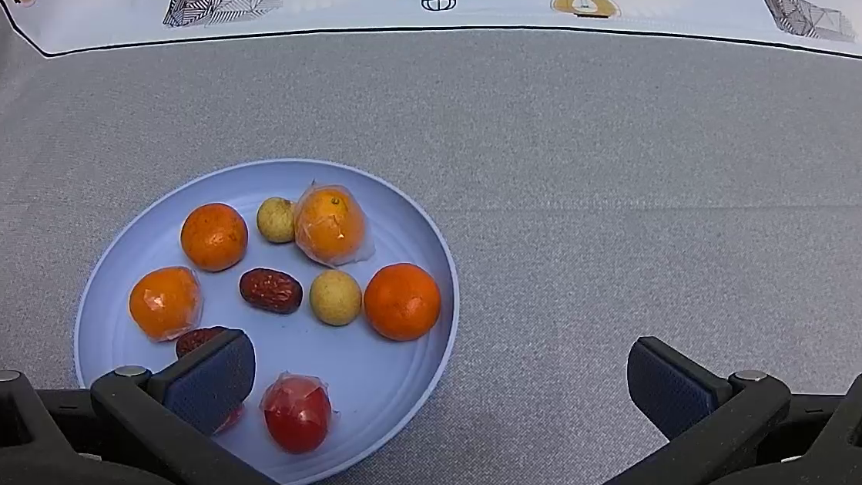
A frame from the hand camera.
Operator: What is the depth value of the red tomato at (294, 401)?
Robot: 22cm
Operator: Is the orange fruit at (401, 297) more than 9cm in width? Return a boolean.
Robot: False
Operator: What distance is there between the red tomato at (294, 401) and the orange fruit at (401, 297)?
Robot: 7cm
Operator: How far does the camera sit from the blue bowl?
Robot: 26cm
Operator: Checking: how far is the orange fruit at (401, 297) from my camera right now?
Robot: 26cm
